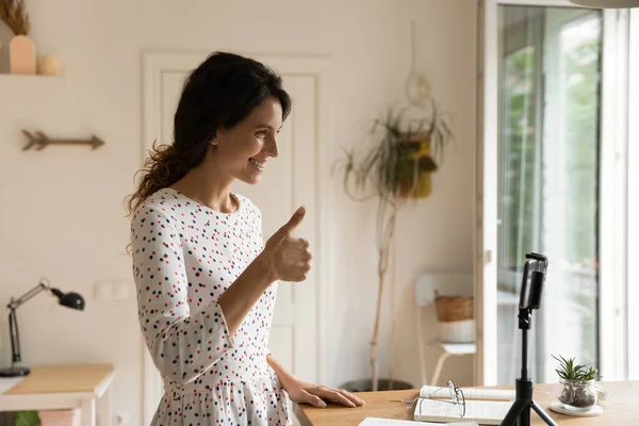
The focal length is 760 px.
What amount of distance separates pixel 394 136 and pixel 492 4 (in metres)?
0.81

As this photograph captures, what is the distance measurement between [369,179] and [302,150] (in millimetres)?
378

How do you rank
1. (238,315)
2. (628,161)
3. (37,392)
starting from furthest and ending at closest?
(628,161) > (37,392) > (238,315)

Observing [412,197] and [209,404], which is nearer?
[209,404]

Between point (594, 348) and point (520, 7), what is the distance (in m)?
1.70

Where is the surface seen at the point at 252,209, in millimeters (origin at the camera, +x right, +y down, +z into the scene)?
(-161, -9, 1835)

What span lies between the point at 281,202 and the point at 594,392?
7.45ft

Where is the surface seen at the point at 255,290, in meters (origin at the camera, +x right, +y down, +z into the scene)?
(-0.11, 0.13, 1.31)

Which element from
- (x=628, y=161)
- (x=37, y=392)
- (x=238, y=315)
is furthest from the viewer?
(x=628, y=161)

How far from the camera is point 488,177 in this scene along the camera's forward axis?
3545 mm

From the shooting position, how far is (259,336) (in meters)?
1.64

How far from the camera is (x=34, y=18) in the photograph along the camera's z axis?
142 inches

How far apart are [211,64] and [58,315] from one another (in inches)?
97.3

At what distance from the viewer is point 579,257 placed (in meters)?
3.74

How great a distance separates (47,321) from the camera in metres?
3.63

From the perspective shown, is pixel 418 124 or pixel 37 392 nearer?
pixel 37 392

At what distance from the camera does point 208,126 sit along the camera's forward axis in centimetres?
153

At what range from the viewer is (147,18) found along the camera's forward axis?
369 cm

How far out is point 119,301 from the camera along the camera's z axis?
3674 millimetres

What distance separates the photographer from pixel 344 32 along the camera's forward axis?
3889mm

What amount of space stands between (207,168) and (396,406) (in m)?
0.71

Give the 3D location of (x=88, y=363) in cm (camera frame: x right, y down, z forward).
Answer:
(-111, 73, 366)

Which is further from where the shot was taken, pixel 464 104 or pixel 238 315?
pixel 464 104
